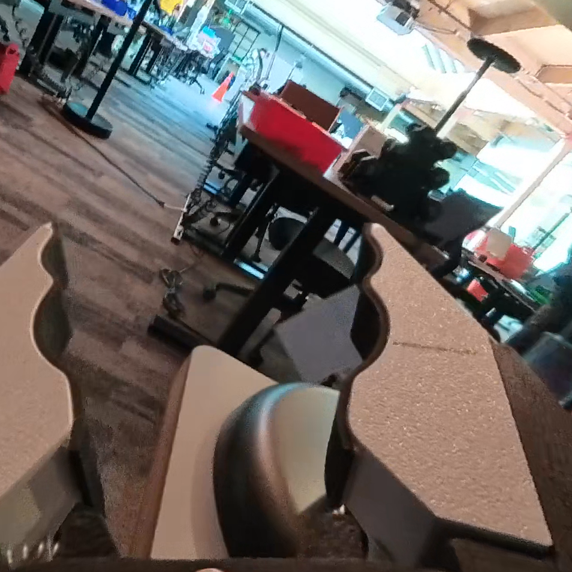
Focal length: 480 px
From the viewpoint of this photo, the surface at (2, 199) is 1728 mm away.
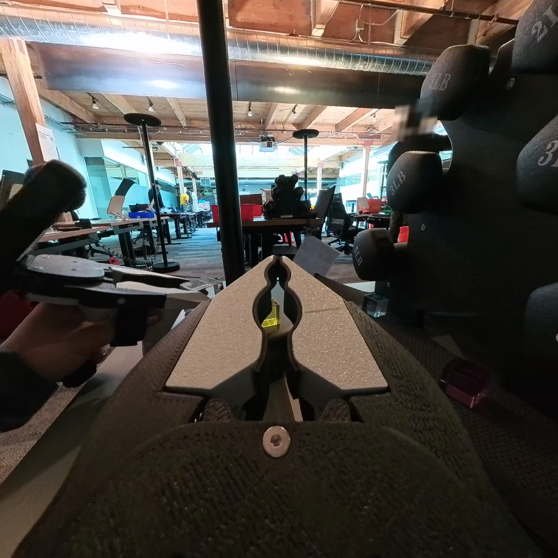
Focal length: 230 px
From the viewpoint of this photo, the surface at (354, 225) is 3841 mm away.
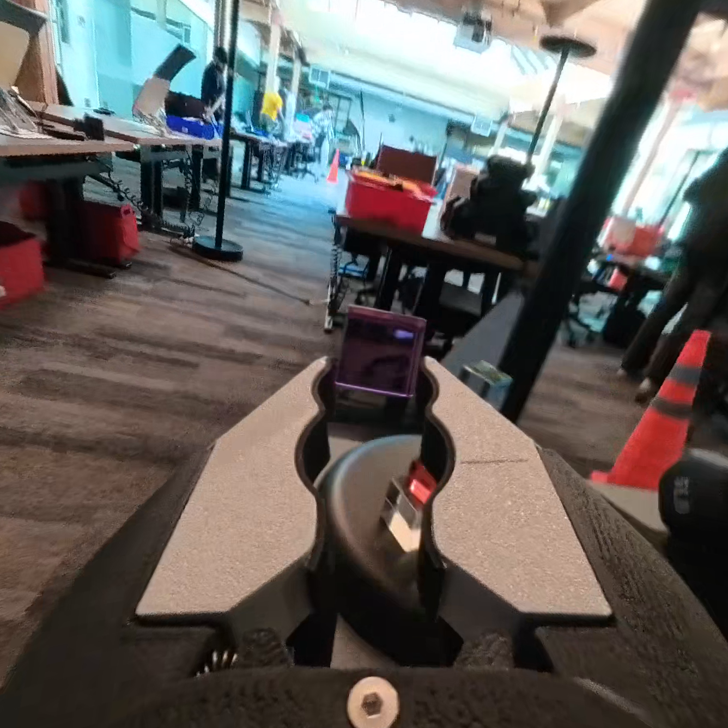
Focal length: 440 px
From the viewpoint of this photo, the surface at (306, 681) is 49 mm away.
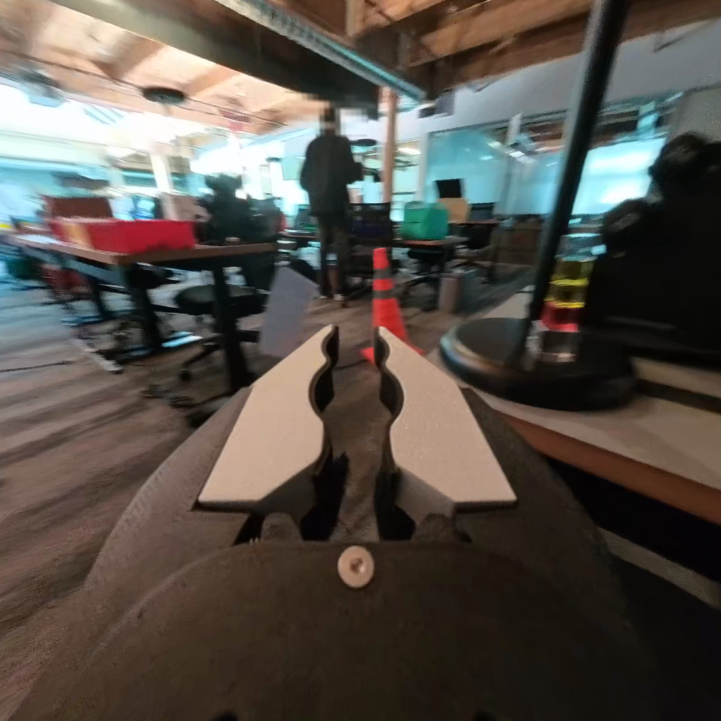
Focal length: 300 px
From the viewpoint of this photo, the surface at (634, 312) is 520 mm away.
